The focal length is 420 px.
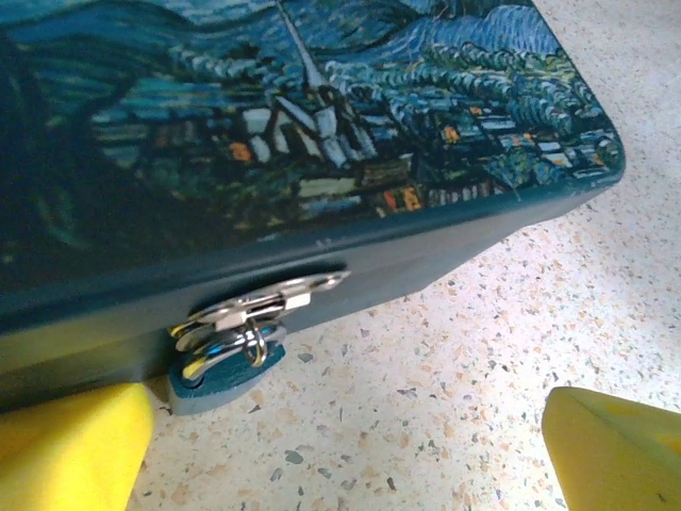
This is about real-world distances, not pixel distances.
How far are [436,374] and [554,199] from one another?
78 millimetres

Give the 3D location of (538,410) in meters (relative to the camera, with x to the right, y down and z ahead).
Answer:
(0.070, 0.055, 0.145)

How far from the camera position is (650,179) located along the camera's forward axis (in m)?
0.25

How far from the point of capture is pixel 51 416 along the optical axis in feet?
0.24

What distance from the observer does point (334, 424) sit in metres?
0.12

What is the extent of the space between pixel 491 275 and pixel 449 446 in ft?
0.22

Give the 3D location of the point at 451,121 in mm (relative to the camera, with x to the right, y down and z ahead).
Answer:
(19, -23, 71)

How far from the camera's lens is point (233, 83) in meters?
0.06

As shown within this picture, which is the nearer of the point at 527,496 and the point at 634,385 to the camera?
the point at 527,496

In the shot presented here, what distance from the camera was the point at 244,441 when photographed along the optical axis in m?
0.10

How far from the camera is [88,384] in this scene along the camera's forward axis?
83 millimetres

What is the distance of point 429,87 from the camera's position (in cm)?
7.2

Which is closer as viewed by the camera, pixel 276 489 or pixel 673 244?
pixel 276 489

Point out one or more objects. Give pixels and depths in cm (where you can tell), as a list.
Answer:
- blue padlock (218,378): 8.8 cm
- metal hasp (266,300)

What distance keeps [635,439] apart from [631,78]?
0.33m

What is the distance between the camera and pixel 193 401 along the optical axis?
0.09 metres

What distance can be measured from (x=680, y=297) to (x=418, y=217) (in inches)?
8.73
